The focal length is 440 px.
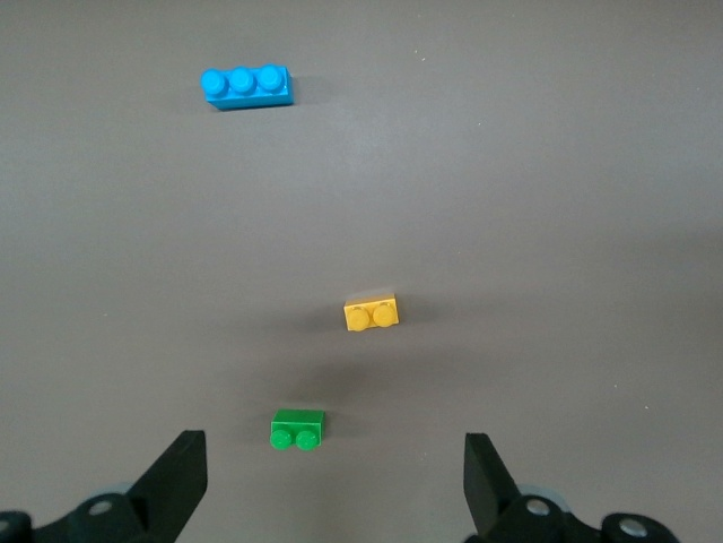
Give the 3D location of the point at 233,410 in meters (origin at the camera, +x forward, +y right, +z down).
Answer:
(0.585, -0.177, 0.179)

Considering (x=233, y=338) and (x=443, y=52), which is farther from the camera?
(x=233, y=338)

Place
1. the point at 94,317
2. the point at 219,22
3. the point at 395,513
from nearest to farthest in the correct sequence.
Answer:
the point at 219,22 → the point at 94,317 → the point at 395,513

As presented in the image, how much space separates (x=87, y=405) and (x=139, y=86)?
42.1 cm

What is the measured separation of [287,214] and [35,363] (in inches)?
15.53

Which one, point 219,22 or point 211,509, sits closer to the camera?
point 219,22

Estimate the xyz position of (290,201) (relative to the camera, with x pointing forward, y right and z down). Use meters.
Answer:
(0.545, -0.092, -0.092)

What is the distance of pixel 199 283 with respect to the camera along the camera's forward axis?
1.839 ft

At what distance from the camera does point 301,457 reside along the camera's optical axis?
1.950 ft

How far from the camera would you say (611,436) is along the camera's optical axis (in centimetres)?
58.5

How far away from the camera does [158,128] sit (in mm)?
533

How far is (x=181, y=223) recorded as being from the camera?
54.9 cm

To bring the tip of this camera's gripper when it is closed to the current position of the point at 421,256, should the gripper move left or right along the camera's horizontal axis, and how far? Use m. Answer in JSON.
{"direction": "right", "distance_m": 0.082}

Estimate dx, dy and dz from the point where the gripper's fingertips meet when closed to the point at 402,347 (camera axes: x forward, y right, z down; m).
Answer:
(0.406, 0.059, 0.030)

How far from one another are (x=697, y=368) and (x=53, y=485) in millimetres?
887

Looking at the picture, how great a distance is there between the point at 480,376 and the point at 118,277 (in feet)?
1.600

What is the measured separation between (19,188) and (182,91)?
0.791ft

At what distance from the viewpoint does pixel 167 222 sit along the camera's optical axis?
1.802 ft

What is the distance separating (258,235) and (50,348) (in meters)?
0.319

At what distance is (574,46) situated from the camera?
515mm

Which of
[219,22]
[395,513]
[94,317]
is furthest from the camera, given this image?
[395,513]

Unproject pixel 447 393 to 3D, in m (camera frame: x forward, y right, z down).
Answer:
(0.579, 0.110, 0.154)

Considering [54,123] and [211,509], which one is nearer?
[54,123]

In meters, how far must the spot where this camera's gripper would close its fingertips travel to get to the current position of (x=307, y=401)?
0.435

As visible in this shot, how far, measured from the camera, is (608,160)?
0.533 meters

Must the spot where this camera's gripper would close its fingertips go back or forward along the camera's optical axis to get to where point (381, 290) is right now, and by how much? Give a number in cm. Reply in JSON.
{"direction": "forward", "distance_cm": 39.5}

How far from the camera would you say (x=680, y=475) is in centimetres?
59.3
